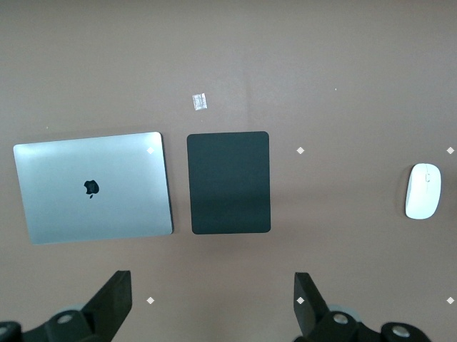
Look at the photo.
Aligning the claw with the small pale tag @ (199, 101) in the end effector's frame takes 51 millimeters left and 171 millimeters up.
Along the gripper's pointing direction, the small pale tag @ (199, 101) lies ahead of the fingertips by 394 millimeters.
